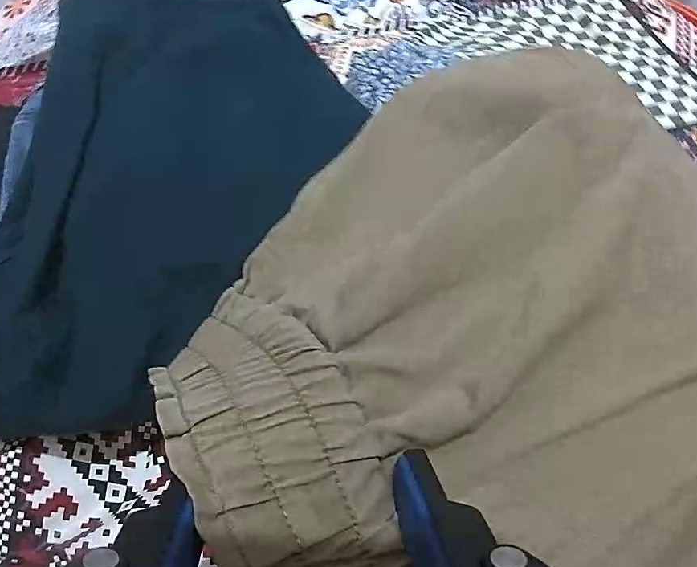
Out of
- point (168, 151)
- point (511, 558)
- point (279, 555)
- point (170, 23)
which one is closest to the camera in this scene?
point (511, 558)

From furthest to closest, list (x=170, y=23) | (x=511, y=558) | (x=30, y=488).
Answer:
(x=170, y=23)
(x=30, y=488)
(x=511, y=558)

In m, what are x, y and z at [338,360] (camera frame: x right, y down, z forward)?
(-0.003, 0.022, 0.139)

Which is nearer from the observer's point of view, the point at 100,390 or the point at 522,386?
the point at 522,386

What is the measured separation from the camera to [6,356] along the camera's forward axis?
0.17 meters

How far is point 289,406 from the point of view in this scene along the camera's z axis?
0.12m

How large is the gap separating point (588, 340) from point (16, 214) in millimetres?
267

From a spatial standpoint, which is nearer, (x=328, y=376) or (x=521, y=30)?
(x=328, y=376)

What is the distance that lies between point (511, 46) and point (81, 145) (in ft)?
1.12

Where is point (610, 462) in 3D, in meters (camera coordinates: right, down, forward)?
(0.084, 0.053, 0.133)

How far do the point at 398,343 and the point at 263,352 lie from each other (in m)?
0.04

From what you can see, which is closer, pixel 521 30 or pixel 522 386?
pixel 522 386

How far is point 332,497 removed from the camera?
0.349 ft

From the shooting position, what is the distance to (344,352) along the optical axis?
14.3 centimetres

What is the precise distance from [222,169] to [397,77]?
0.462 feet

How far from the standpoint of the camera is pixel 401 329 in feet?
0.49

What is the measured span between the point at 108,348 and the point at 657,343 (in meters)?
0.22

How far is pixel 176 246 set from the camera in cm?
21.8

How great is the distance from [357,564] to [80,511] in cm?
16.3

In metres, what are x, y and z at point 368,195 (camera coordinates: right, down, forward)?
(0.008, -0.035, 0.195)

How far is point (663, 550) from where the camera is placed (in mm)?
114

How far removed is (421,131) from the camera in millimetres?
213

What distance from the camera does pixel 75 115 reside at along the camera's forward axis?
24.6cm
